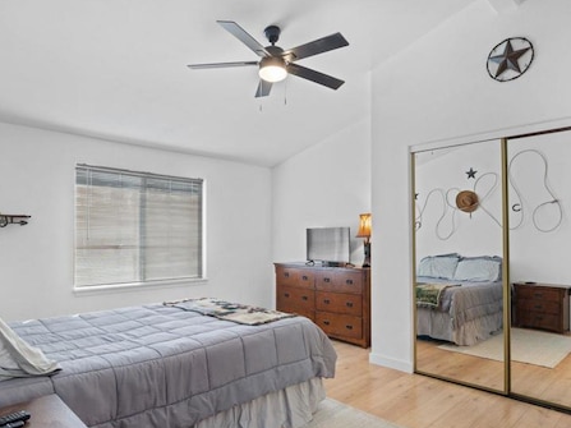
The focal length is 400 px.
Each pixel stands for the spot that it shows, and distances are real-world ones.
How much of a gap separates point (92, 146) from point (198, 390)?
3.35 meters

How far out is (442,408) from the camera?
2.77 m

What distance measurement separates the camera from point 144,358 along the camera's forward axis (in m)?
2.01

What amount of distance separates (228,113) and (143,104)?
86cm

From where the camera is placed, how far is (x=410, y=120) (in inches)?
144

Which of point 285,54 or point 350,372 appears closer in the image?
point 285,54

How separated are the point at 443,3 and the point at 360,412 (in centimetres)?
318

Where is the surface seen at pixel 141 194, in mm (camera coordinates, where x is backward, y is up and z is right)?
(-4927, 221, -1724)

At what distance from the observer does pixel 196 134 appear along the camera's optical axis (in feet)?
15.6

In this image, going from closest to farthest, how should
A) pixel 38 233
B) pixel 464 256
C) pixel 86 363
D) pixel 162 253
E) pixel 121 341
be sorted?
pixel 86 363 < pixel 121 341 < pixel 464 256 < pixel 38 233 < pixel 162 253

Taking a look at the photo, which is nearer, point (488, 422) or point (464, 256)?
point (488, 422)

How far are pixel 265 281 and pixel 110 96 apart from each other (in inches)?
130

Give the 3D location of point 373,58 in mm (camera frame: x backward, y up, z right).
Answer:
(-3774, 1448, 830)

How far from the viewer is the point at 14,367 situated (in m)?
1.68

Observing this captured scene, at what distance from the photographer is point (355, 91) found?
4311 mm

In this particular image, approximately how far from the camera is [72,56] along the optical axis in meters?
3.14

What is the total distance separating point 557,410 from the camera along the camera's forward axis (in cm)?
266

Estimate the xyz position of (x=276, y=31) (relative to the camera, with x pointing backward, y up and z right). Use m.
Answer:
(-3.07, 1.36, -0.06)

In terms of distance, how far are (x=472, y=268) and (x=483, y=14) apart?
206cm

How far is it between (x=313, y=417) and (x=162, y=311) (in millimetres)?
1348

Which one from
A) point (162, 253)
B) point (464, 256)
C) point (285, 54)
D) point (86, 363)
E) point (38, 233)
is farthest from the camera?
point (162, 253)

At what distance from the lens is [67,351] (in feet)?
6.79
